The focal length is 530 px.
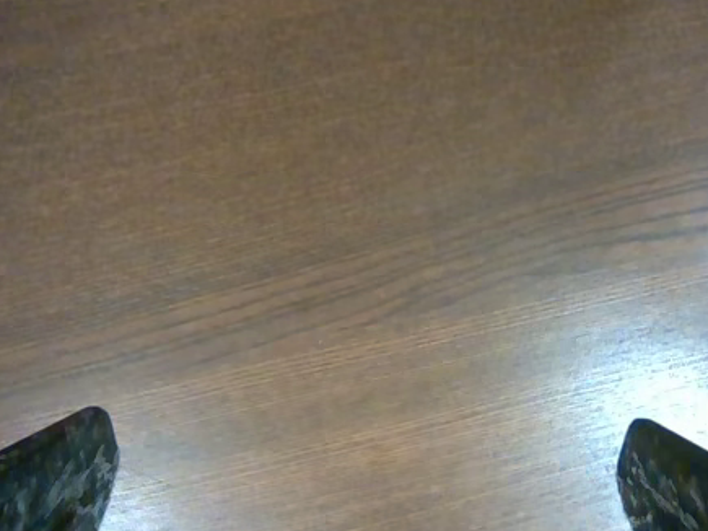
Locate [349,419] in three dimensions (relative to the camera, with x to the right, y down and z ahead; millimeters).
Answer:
(-2, 78, 270)

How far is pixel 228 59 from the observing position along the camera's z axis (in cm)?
23.4

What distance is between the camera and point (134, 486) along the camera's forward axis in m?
0.271

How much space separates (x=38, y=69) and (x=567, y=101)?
238 mm

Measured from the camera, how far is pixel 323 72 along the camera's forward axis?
9.32 inches

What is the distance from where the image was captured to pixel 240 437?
269mm

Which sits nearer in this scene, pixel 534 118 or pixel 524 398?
pixel 534 118

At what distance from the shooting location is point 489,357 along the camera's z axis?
268mm

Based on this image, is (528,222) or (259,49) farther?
(528,222)

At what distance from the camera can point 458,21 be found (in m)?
0.235

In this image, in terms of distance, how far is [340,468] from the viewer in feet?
0.903

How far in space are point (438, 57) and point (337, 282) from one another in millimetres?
114

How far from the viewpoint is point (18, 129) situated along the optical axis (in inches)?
9.25

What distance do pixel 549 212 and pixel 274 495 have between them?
0.201 metres

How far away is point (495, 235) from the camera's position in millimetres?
255

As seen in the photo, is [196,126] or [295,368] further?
[295,368]

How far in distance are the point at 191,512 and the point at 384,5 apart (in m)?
0.264

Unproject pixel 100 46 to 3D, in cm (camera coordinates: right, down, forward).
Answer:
(-10.9, -9.5, 23.0)

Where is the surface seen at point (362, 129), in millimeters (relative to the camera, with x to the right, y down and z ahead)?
(4, -63, 242)

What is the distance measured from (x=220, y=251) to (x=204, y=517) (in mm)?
139

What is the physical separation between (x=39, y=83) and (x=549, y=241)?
0.243m
